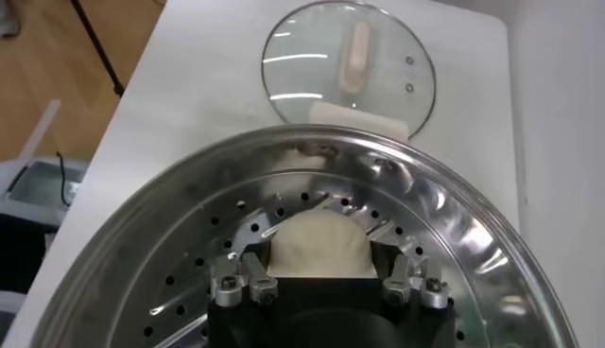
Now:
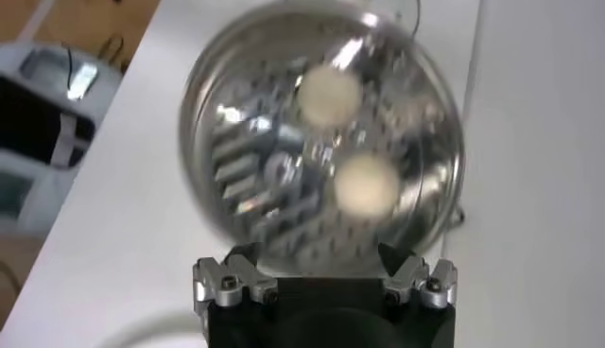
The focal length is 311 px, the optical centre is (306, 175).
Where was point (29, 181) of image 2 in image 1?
[12, 315]
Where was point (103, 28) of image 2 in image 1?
[104, 126]
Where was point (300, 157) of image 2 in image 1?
out of view
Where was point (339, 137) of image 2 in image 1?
hidden
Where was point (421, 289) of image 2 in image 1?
on the gripper
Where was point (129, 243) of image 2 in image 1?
out of view
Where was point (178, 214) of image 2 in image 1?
out of view
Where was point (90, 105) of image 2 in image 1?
hidden
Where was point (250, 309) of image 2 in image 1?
on the gripper
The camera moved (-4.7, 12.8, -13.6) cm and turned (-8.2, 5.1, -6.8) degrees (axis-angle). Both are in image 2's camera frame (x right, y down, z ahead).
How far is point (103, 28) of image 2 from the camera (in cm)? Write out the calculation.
In image 1: (104, 126)
Lens distortion: small
Corrected for the turn = (104, 126) rotated by (8.2, -5.1, 6.8) degrees = (64, 46)
Disparity in x = 64 - 103 = -39 px
Pixels from centre = 64 - 306 = -242 px
Depth = (focal length * move right - pixels from centre * move ahead) / disparity = (311 * (-4.7) - (-242) * (-13.6)) / (-39) = (-1461.7 - 3291.2) / (-39) = -4752.9 / (-39) = 121.9 cm
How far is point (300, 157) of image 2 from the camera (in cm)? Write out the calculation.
In image 1: out of view, so can't triangulate
Estimated depth: about 37.8 cm
